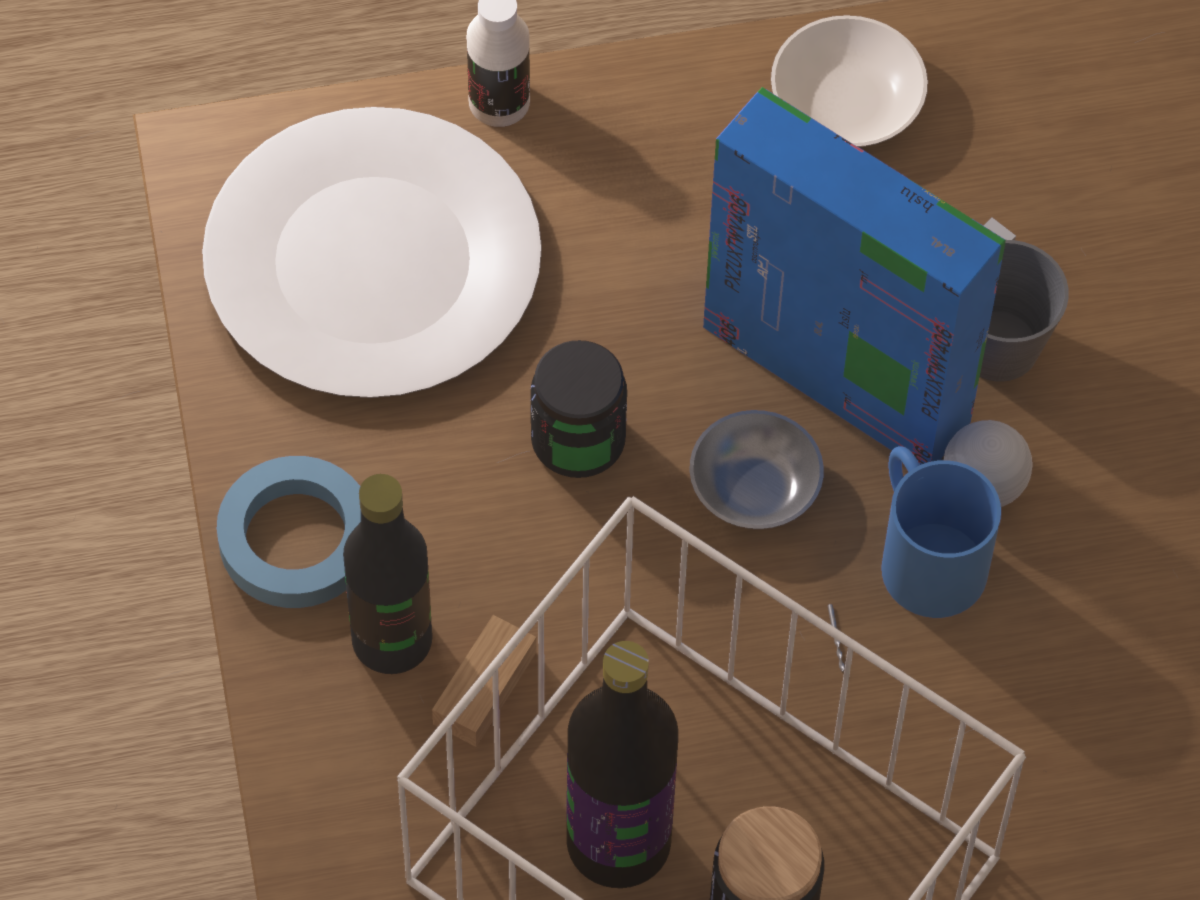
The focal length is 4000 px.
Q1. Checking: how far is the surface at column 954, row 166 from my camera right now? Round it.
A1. In camera coordinates, the surface at column 954, row 166 has a depth of 3.2 m.

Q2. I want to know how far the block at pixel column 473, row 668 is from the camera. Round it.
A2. Seen from the camera, the block at pixel column 473, row 668 lies at a depth of 2.9 m.

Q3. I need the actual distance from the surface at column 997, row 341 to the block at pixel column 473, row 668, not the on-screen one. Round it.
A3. From the surface at column 997, row 341 to the block at pixel column 473, row 668 it is 0.5 m.

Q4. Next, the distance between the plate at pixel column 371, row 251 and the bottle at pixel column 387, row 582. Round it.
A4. Between the plate at pixel column 371, row 251 and the bottle at pixel column 387, row 582, the distance is 0.4 m.

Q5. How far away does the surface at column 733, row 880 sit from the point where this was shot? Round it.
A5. The range from the camera to the surface at column 733, row 880 is 2.7 m.

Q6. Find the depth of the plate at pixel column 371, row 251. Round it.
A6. The plate at pixel column 371, row 251 appears at a camera distance of 3.1 m.

